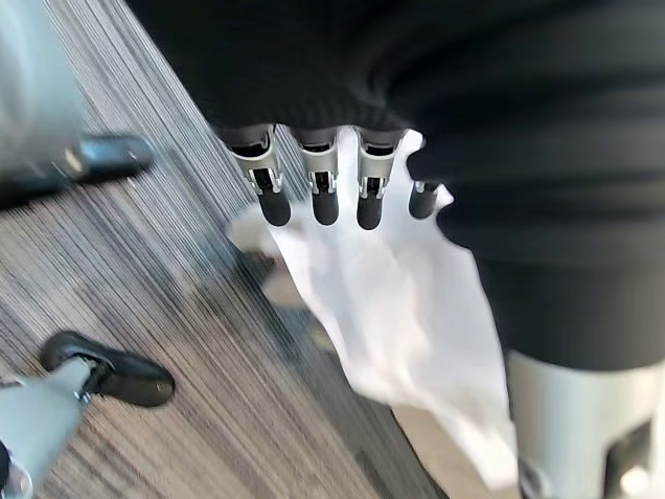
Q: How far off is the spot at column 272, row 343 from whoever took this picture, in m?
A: The depth is 0.622 m.
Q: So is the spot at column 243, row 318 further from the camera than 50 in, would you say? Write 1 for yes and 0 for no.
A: 0
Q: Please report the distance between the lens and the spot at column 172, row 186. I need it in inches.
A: 21.1 in or so.
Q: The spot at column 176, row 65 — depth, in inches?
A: 2.9 in, roughly.
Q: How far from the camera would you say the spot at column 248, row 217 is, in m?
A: The camera is 0.552 m from the spot at column 248, row 217.
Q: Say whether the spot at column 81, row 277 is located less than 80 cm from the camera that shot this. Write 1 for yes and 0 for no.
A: 1
